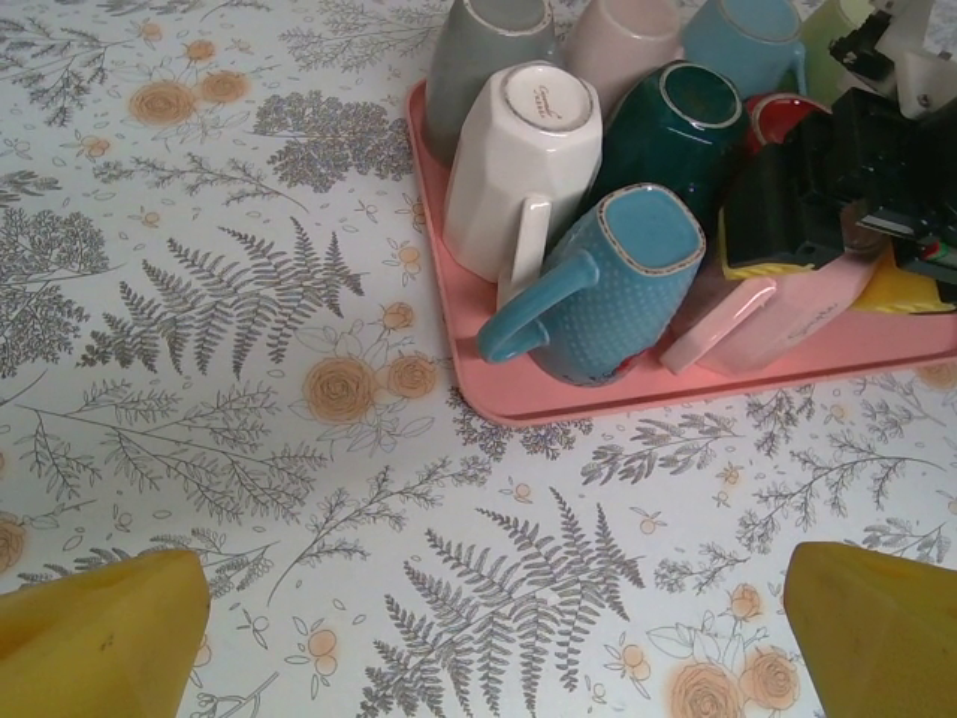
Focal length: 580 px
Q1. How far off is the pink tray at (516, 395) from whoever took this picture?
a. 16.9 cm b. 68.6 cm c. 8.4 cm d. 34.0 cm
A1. d

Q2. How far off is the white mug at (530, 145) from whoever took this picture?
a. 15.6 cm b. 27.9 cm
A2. b

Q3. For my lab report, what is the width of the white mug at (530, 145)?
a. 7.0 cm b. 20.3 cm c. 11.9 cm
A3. a

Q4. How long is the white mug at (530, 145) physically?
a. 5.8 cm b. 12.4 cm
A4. b

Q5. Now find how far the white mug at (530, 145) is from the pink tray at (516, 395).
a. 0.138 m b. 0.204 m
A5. a

